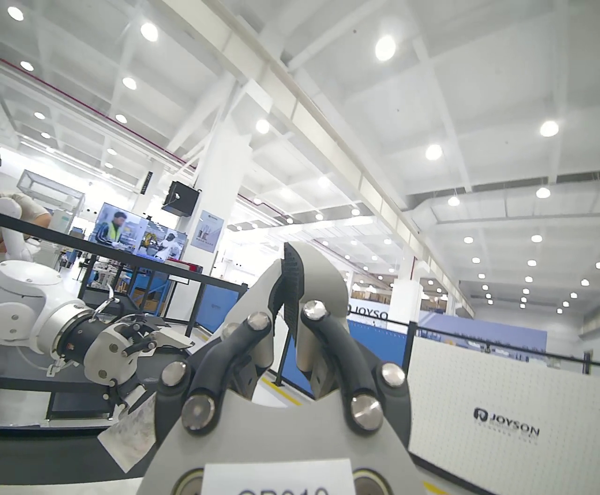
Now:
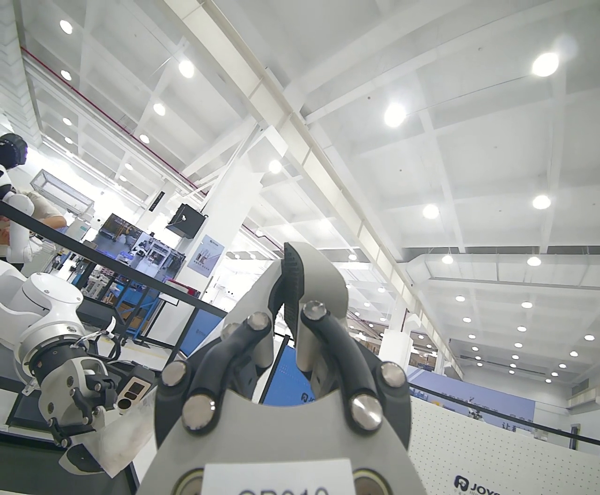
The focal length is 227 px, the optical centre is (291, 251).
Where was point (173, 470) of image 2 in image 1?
on the gripper
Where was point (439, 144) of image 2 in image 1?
[438, 75]
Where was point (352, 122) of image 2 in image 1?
[339, 62]
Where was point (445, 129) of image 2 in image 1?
[443, 57]
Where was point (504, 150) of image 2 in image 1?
[508, 74]
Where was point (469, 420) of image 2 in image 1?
[484, 355]
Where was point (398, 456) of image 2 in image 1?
on the gripper
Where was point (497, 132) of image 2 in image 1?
[500, 54]
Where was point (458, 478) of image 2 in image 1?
[477, 410]
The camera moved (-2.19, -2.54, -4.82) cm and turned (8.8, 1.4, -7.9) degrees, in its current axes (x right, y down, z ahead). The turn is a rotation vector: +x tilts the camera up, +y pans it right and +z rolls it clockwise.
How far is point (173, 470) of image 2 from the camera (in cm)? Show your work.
In image 1: it moves with the camera, so can't triangulate
Depth by eye ~ 5.2 cm
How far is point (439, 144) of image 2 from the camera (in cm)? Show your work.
In image 1: (438, 75)
Lens distortion: too large to triangulate
Depth by eye ~ 274.1 cm
